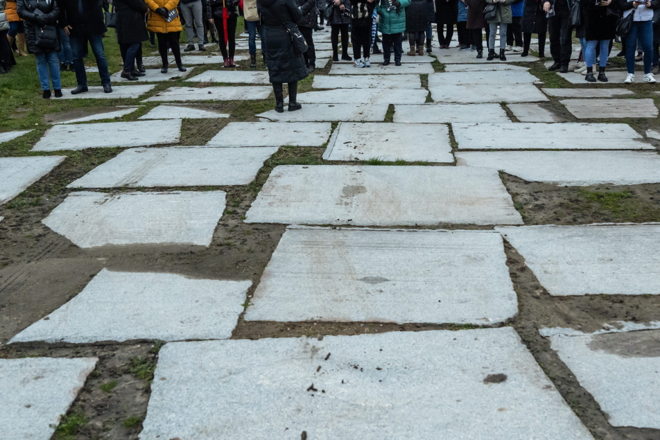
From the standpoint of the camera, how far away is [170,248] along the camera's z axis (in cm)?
413

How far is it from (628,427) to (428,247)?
179cm

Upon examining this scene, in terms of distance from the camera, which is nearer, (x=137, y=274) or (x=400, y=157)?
(x=137, y=274)

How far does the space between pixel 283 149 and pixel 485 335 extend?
3.67 metres

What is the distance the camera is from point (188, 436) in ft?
7.83

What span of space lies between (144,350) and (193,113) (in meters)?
5.36

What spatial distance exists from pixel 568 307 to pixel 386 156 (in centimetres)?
286

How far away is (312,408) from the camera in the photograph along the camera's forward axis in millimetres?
2488

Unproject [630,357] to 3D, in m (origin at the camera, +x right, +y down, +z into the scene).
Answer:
(1.30, 0.59, 2.73)

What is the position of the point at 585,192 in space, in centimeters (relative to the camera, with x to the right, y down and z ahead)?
(192, -20, 479)

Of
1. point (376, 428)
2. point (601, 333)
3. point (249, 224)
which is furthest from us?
point (249, 224)

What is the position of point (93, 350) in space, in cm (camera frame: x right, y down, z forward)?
(-106, 59, 302)

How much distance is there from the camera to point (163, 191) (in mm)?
5145

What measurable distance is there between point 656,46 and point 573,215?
7.61 metres

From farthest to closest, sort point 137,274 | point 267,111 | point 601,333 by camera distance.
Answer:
point 267,111, point 137,274, point 601,333

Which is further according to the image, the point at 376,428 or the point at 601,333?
the point at 601,333

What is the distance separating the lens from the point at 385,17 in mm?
11169

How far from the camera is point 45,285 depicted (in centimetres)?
373

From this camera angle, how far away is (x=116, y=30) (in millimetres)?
9780

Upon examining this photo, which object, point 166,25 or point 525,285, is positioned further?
point 166,25

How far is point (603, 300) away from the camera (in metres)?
3.25

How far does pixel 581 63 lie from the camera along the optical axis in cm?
1103

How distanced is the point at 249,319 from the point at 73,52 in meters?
7.95
